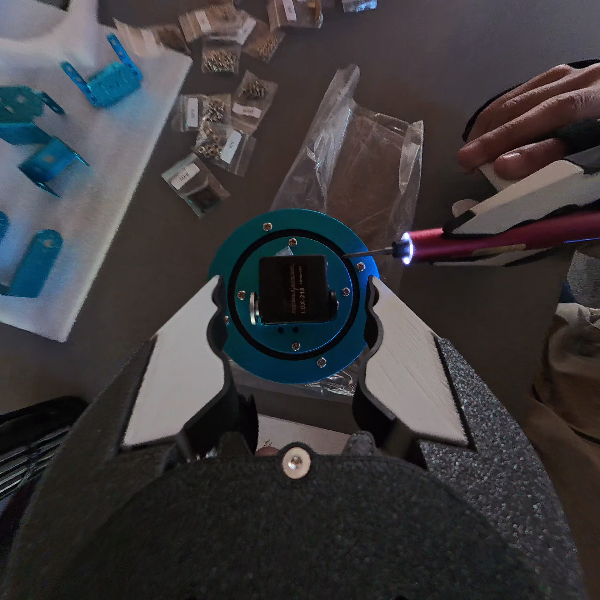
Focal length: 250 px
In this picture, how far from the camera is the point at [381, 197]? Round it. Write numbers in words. twenty-six centimetres
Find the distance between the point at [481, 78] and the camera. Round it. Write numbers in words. twenty-seven centimetres
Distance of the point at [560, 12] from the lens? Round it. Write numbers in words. twenty-nine centimetres
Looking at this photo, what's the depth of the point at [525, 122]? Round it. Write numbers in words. fifteen centimetres
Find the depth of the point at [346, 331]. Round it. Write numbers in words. seventeen centimetres
